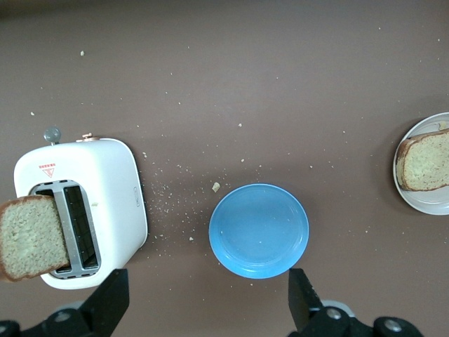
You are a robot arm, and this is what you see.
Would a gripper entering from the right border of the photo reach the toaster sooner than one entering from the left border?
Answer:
no
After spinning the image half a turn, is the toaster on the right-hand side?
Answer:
yes
